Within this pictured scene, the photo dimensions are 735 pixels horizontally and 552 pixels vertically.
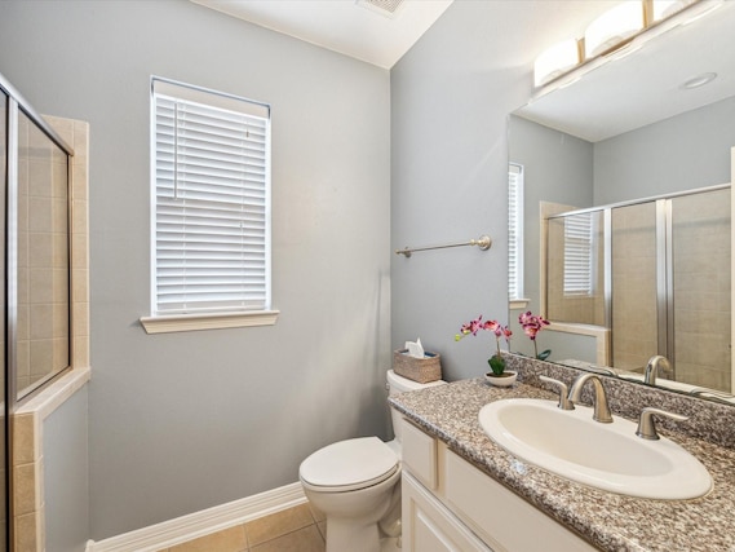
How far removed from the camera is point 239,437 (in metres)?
1.61

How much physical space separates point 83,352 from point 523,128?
6.70ft

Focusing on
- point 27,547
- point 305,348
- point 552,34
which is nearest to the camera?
point 27,547

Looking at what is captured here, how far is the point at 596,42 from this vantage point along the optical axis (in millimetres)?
1013

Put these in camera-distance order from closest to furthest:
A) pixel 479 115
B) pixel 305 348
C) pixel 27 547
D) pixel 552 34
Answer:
pixel 27 547 → pixel 552 34 → pixel 479 115 → pixel 305 348

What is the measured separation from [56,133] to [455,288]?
5.88 ft

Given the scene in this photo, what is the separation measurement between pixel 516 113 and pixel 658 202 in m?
0.61

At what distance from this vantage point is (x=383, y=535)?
142 cm

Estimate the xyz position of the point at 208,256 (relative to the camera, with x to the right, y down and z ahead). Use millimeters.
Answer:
(-811, -97, 1554)

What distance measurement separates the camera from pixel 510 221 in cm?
129

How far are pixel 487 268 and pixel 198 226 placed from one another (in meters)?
1.39

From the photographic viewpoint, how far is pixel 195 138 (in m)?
1.53

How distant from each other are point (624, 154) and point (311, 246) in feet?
4.52

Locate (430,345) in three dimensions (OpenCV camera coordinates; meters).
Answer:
(0.34, 0.38, 1.73)

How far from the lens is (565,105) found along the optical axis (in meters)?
1.14

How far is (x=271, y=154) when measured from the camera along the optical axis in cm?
169

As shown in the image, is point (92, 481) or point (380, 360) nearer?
point (92, 481)

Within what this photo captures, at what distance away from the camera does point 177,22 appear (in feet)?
4.83

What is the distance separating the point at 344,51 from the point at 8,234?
1818 millimetres

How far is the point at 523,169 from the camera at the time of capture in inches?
49.8

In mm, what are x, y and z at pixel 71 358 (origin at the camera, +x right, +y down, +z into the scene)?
(-1249, 349, 1259)

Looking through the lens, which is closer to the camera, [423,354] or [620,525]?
[620,525]

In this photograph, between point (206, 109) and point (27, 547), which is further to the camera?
point (206, 109)
